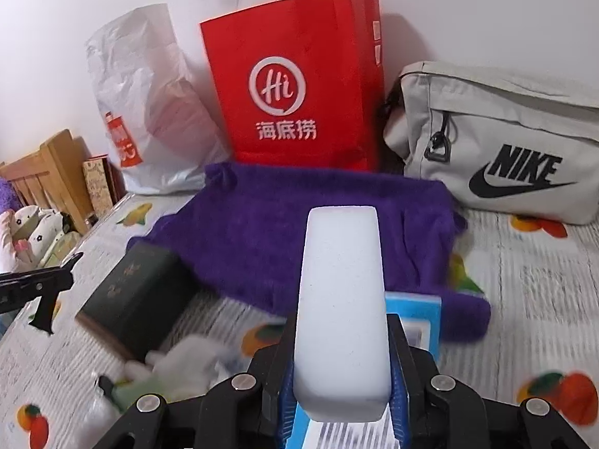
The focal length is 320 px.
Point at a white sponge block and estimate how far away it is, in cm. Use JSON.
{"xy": [341, 347], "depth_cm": 8.8}
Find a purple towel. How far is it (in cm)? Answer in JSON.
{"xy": [240, 234], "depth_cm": 39.0}
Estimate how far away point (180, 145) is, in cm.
43.1
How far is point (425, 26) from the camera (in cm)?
37.8
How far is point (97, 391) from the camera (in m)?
0.226
